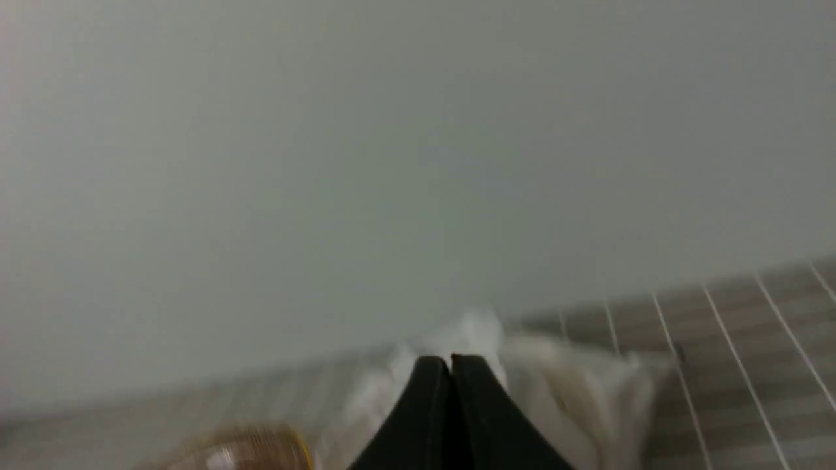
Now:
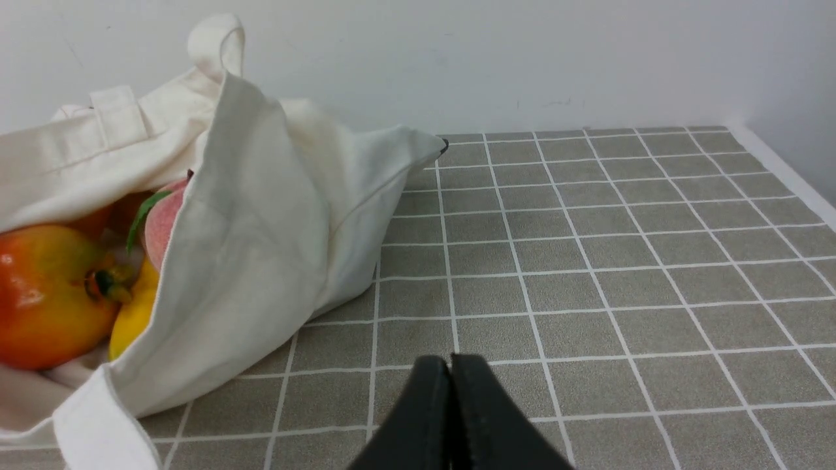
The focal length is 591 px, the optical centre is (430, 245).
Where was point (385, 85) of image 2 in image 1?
[600, 270]
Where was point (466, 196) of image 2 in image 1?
[707, 375]
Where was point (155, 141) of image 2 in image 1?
hidden
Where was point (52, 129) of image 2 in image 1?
hidden
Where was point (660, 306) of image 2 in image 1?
out of view
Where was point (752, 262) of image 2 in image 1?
out of view
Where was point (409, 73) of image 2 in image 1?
[619, 257]
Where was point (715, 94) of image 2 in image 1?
out of view
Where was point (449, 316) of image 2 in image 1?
out of view
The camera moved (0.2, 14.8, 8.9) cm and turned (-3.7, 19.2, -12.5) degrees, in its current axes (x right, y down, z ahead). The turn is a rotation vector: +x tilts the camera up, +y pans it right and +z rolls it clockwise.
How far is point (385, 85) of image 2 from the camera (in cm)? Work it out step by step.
Match in image 1: (600, 270)
Lens distortion: small
Without the rotation = (600, 270) rotated by (3.7, -19.2, 12.5) degrees = (394, 245)
Shift in y = 245 - 85 = 160 px
Pixels from centre = 245 - 245 = 0 px
Depth = (focal length * move down - pixels from centre * move ahead) / shift = (591 * 14.8 - 0 * 8.9) / 160 = (8746.8 - 0) / 160 = 8746.8 / 160 = 54.7 cm
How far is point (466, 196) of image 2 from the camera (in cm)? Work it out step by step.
Match in image 1: (707, 375)
Lens distortion: small
Without the rotation = (707, 375) rotated by (3.7, -19.2, 12.5) degrees = (464, 357)
Shift in y = 357 - 196 = 161 px
Pixels from centre = 357 - 245 = 112 px
Depth = (focal length * move down - pixels from centre * move ahead) / shift = (591 * 14.8 - 112 * 8.9) / 161 = (8746.8 - 996.8) / 161 = 7750 / 161 = 48.1 cm
